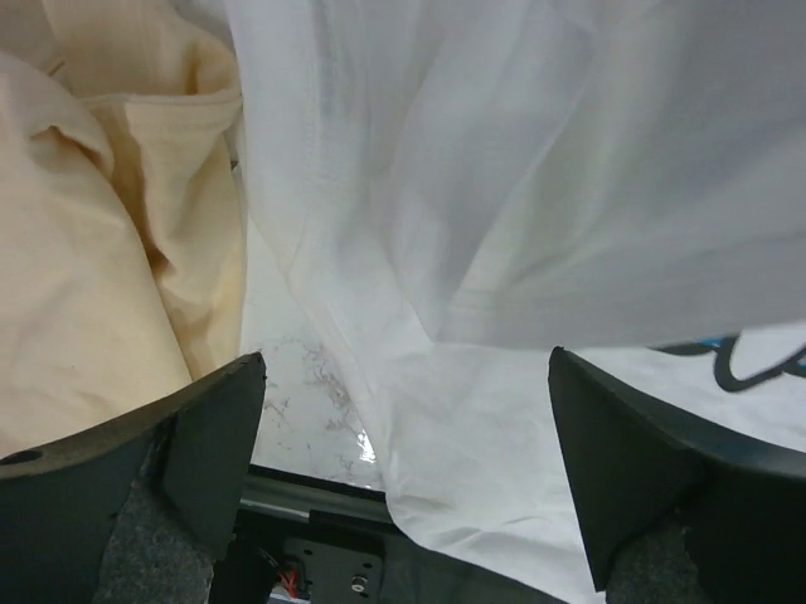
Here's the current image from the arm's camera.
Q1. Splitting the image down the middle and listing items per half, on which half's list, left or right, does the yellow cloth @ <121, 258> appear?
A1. left

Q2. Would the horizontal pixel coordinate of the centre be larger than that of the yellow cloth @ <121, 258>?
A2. yes

